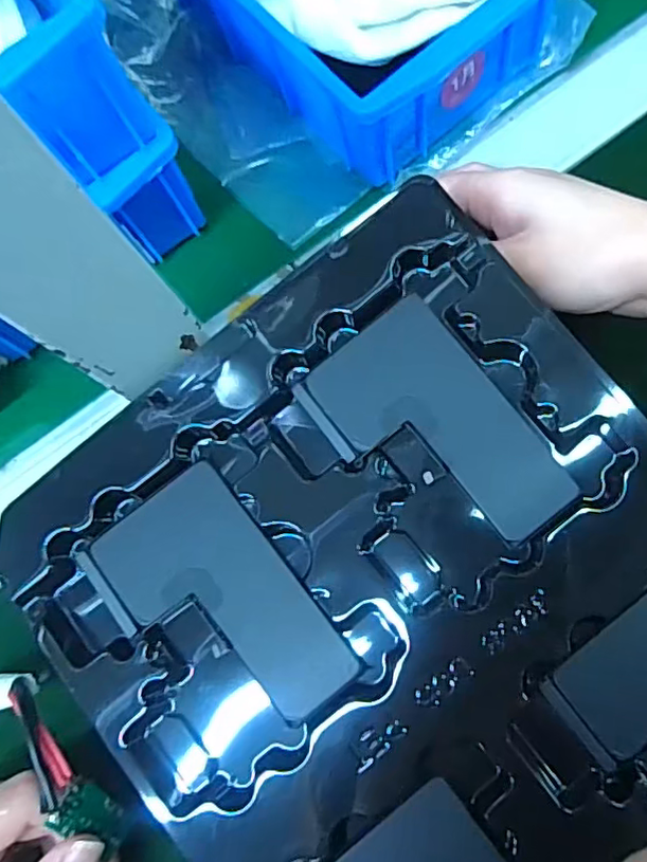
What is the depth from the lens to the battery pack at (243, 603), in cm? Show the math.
Edge pixels: (137, 507), (302, 722)
Real size parallel to the image plane ≈ 9.5 cm
Size in pixels = √((302 − 137)² + (722 − 507)²) = 271 px
Focal length ≈ 630 px
Distance from the camera = focal length × real size ÷ size in pixels = 630 × 9.5 ÷ 271 = 22.1 cm
